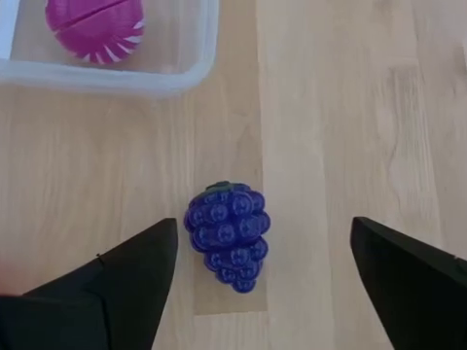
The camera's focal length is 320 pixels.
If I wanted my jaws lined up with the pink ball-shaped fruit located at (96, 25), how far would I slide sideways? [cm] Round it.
9cm to the left
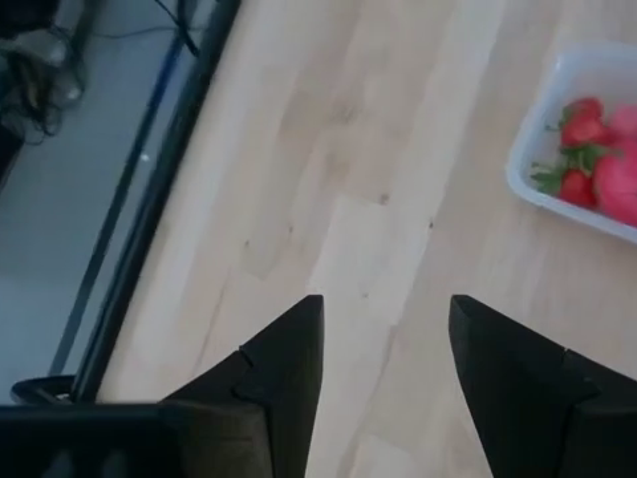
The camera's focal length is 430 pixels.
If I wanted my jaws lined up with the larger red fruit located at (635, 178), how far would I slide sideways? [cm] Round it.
17cm to the right
